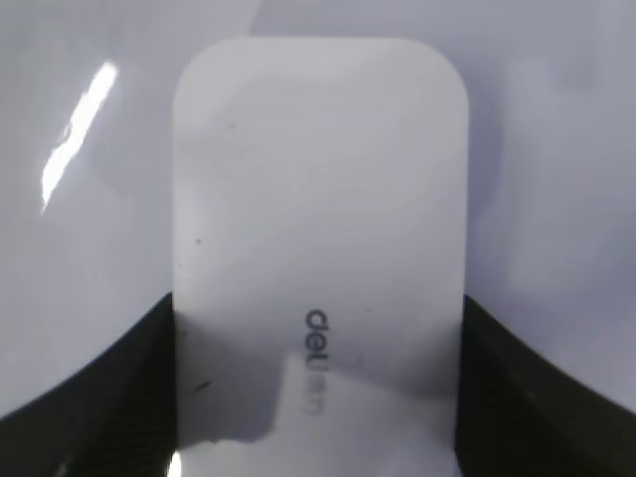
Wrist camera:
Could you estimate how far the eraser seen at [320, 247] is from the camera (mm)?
roughly 100 mm
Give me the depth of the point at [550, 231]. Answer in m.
roughly 0.128 m
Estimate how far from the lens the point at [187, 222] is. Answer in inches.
roughly 3.9 in
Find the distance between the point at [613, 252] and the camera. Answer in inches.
roughly 5.0 in
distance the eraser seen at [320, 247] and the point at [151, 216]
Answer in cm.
roughly 6.2 cm
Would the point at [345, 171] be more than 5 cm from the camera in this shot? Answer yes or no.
yes
